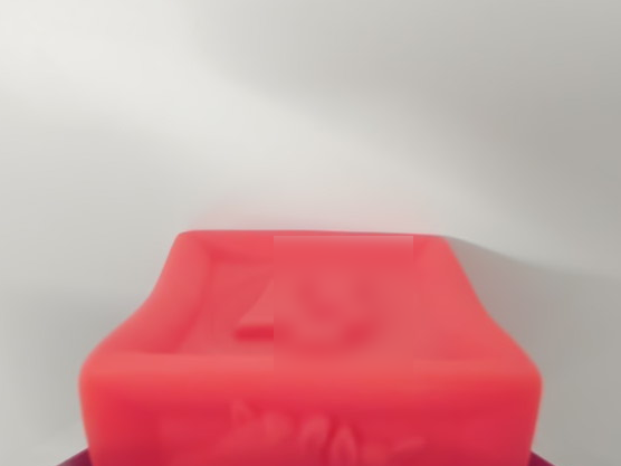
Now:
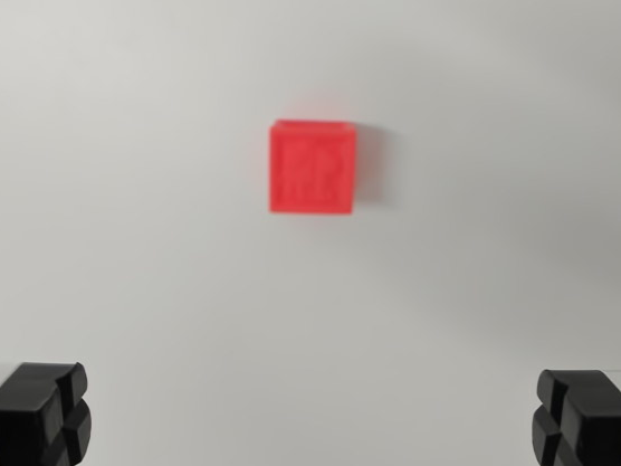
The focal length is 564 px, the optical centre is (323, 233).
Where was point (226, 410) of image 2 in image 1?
out of view
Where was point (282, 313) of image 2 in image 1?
out of view
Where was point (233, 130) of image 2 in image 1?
[32, 268]
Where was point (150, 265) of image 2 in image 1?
out of view
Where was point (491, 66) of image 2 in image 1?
out of view
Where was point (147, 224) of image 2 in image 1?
out of view
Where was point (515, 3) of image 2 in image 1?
out of view
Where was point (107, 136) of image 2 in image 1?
out of view
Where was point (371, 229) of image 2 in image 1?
out of view
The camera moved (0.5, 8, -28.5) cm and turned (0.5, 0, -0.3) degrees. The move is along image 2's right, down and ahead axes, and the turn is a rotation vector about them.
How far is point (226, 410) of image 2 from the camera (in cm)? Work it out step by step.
In image 1: out of view, so can't triangulate
Estimated depth ≈ 45.9 cm
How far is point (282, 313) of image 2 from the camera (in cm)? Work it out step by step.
In image 1: out of view, so can't triangulate
Estimated depth ≈ 43.6 cm
